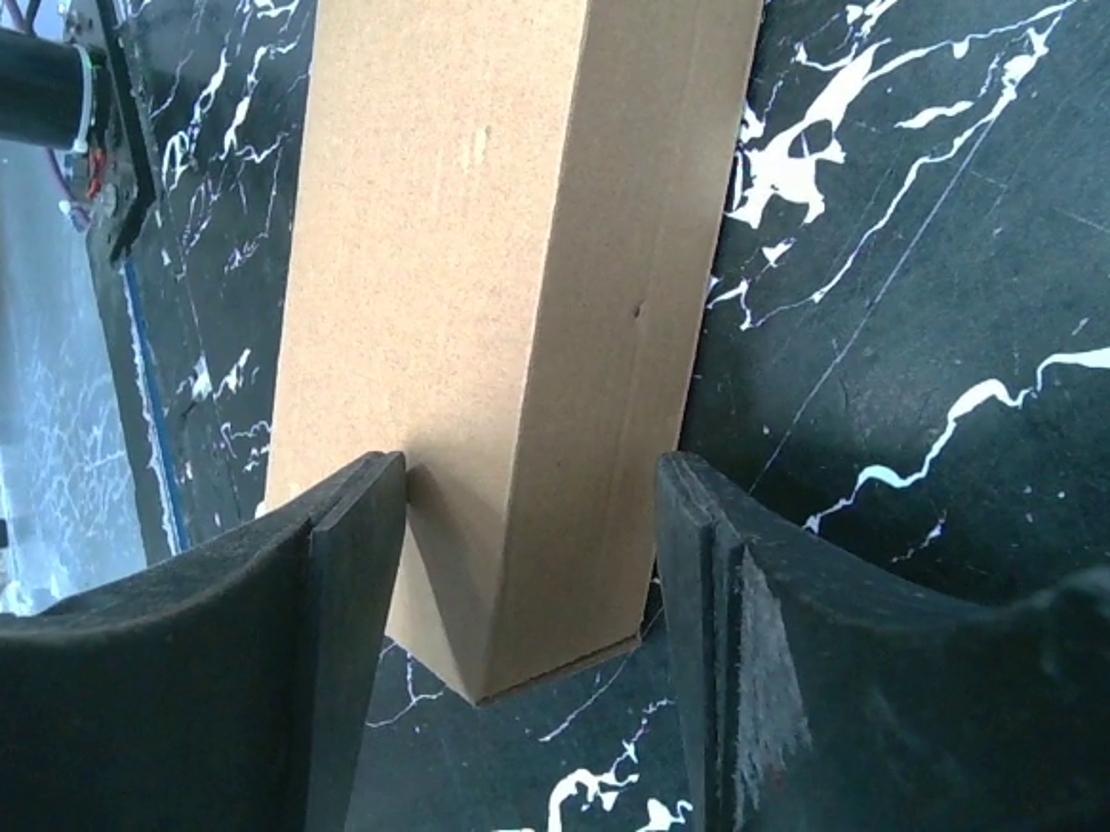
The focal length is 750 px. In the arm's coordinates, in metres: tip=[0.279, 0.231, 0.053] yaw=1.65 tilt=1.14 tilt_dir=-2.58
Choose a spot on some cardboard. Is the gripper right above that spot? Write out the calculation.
Cardboard: pixel (530, 80)
Spot straight below the gripper: (526, 466)
Error right in the image ≈ 0.017 m
Error up in the image ≈ 0.068 m
Image right, in the arm's axes = (cos(yaw), sin(yaw)) = (cos(1.65), sin(1.65)) = (-0.079, 0.997)
Image up, in the arm's axes = (-sin(yaw), cos(yaw)) = (-0.997, -0.079)
Move = error right · image right + error up · image up = 0.017 · (-0.079, 0.997) + 0.068 · (-0.997, -0.079) = (-0.069, 0.012) m
Target = tip + move = (0.279, 0.231) + (-0.069, 0.012) = (0.210, 0.243) m
Length of the move = √((-0.069)² + 0.012²) = 0.070 m
Lined up (within 0.02 m)? 0.070 ≥ 0.02, so no
